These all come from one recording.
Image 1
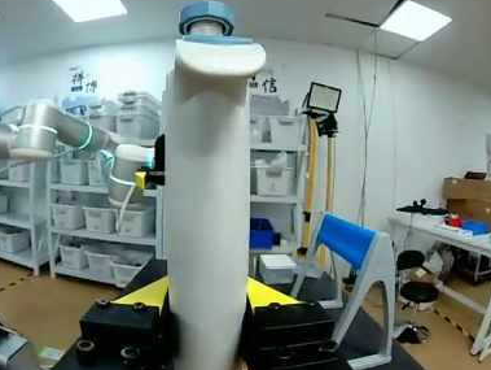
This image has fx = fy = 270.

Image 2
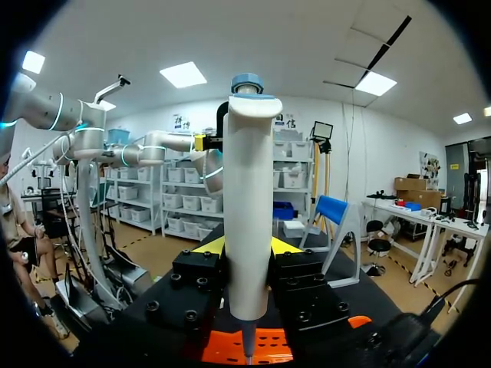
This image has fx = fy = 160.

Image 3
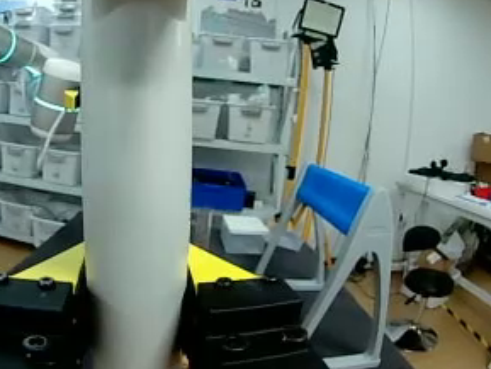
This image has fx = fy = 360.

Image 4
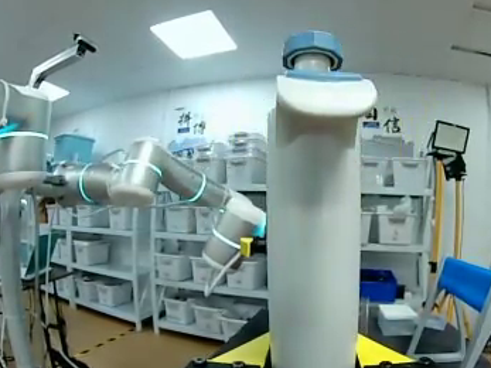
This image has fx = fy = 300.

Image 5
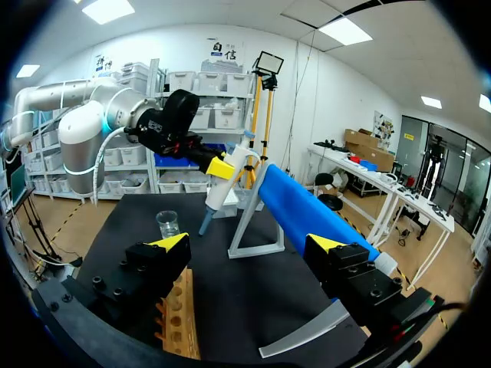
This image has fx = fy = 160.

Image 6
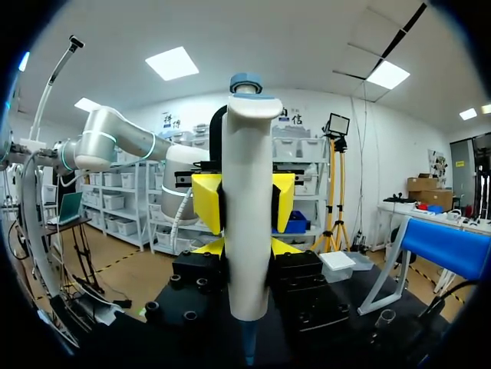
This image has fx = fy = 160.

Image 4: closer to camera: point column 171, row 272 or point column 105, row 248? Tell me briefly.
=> Should be point column 171, row 272.
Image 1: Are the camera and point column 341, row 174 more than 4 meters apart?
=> no
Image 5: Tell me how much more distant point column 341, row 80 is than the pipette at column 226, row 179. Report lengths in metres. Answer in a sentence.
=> It's 2.12 meters farther away.
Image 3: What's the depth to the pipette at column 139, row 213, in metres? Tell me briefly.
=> Around 0.07 meters.
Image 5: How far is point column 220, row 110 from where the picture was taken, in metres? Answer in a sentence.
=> The camera is 1.58 meters from point column 220, row 110.
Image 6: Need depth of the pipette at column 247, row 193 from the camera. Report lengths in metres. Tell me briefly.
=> Estimated at 0.06 meters.
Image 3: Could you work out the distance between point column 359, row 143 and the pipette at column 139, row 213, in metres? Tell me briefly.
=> About 2.98 meters, straight-line.
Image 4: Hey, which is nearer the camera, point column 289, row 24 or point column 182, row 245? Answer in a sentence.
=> Pretty sure it's point column 289, row 24.
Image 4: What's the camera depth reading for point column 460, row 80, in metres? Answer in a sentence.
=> It's roughly 2.34 meters from the lens.
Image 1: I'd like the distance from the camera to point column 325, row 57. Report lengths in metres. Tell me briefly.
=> Roughly 2.75 meters from the viewpoint.
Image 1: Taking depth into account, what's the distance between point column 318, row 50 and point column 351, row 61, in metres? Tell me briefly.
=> roughly 0.42 meters
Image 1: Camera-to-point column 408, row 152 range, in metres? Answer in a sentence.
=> The depth is 2.85 meters.
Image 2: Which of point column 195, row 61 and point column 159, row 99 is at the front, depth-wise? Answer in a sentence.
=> Point column 195, row 61 is closer to the camera.
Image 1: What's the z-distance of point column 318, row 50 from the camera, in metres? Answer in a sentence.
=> That's 2.75 meters.
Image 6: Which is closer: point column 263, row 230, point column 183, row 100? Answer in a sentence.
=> The closer one is point column 263, row 230.
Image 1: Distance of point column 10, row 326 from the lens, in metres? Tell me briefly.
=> Close to 1.17 meters.
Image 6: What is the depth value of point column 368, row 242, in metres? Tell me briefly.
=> Somewhere near 2.09 meters.
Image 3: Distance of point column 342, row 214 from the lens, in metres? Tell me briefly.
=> About 0.49 meters.
